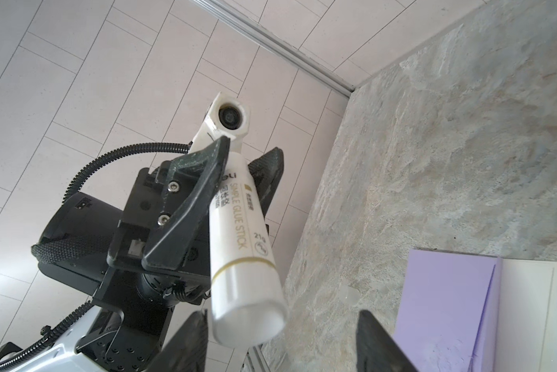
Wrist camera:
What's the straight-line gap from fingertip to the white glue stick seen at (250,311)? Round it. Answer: 1 cm.
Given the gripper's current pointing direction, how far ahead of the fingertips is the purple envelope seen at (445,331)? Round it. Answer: 12 cm.
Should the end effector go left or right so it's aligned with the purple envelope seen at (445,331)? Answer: Right.
